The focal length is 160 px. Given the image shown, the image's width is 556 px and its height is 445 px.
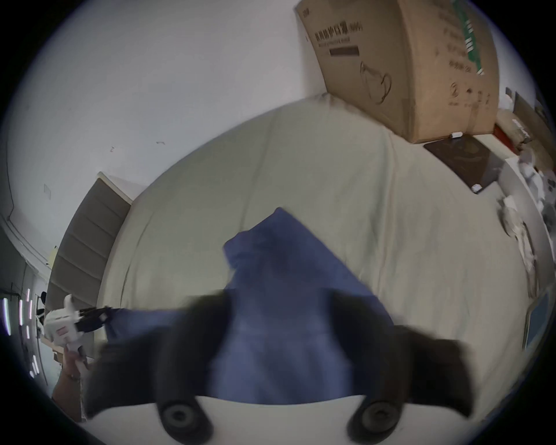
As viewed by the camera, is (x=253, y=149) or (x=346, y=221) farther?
(x=253, y=149)

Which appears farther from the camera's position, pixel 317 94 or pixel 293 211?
pixel 317 94

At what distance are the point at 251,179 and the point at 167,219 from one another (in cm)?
31.1

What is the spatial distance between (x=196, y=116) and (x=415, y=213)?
0.938 metres

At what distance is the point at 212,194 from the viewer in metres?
0.406

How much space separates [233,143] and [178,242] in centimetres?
42.3

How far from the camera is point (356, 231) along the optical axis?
8.33 inches

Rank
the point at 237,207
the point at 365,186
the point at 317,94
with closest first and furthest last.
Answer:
the point at 365,186 → the point at 237,207 → the point at 317,94

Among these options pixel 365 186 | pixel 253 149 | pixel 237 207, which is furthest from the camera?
pixel 253 149

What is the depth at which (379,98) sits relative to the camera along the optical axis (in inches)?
11.71

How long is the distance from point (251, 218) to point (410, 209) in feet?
0.881

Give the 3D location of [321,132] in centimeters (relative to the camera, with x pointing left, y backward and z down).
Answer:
(-11.7, -39.3, -24.5)

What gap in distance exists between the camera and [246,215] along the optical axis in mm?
309

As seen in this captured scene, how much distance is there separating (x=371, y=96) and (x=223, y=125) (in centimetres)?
69.8

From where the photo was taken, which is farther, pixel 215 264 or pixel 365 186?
pixel 215 264

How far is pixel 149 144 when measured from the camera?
69.6 cm

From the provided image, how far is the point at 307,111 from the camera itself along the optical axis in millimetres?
521

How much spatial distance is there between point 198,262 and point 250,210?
14.6cm

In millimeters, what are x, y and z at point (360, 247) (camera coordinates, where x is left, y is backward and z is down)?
(-108, -197, 32)

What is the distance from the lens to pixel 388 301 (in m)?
0.147

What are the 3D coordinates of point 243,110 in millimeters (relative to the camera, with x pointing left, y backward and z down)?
(174, -687, -558)

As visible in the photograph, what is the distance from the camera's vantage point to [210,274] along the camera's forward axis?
0.264m

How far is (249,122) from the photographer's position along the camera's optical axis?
2.216 ft
